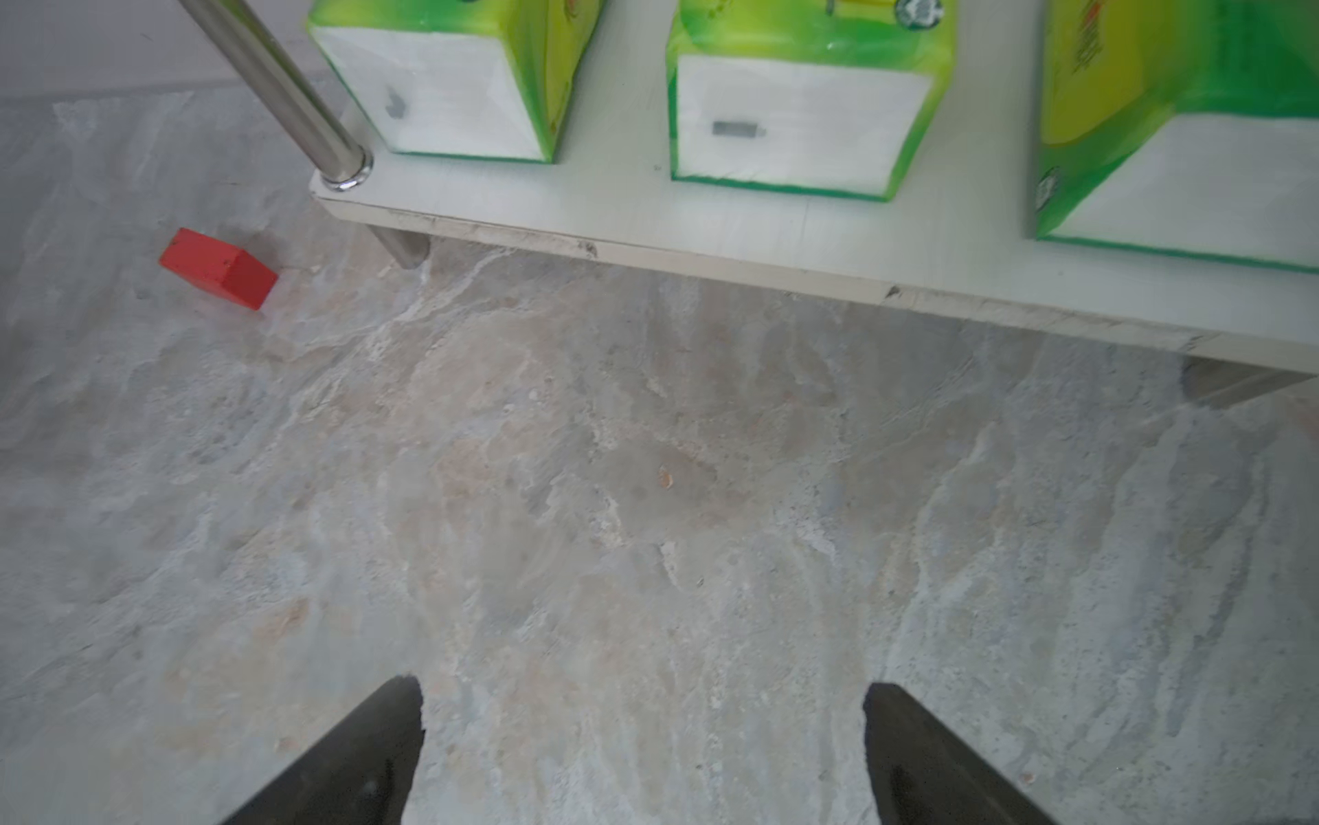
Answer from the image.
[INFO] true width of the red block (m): 0.033
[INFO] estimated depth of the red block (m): 0.310
